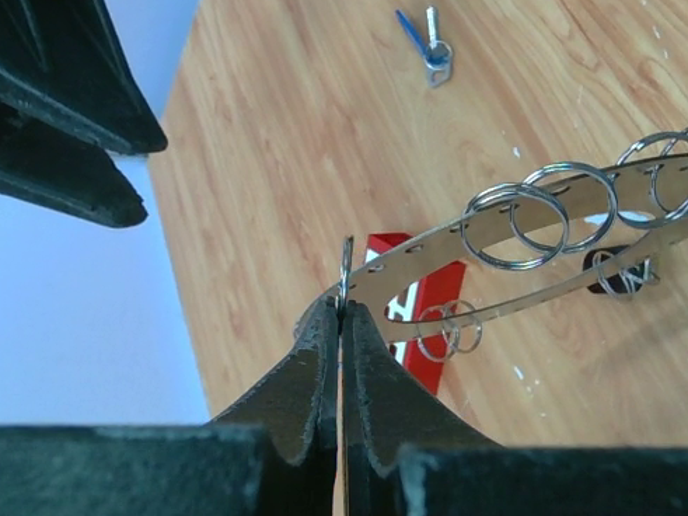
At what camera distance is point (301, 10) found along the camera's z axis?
53.1 centimetres

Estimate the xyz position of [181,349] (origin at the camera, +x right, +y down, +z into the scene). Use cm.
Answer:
(-22.2, 12.5, 83.1)

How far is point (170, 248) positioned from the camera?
2.863 ft

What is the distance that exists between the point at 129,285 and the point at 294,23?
475 millimetres

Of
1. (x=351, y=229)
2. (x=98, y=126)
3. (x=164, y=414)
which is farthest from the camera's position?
(x=164, y=414)

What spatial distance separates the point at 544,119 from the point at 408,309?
0.444 ft

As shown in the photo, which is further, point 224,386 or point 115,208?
point 224,386

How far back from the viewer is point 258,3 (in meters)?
0.602

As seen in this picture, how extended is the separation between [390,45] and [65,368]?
574mm

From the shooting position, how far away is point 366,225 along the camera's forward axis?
18.32 inches

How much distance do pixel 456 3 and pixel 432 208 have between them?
0.130 metres

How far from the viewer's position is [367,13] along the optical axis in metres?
0.451

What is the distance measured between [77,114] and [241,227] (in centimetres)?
49.1

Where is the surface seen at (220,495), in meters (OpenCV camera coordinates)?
(-0.007, 0.013, 0.032)

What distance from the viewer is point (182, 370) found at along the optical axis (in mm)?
816

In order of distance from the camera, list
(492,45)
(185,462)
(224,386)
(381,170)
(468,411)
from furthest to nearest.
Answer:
1. (224,386)
2. (381,170)
3. (468,411)
4. (492,45)
5. (185,462)

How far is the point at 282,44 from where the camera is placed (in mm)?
565

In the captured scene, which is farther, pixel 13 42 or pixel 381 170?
pixel 381 170

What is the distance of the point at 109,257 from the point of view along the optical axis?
34.08 inches

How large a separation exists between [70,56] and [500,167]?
0.244 meters

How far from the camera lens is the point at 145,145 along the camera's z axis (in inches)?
6.92

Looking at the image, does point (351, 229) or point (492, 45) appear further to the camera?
point (351, 229)

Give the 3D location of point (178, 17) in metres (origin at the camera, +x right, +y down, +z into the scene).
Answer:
(-0.225, -0.327, 0.814)
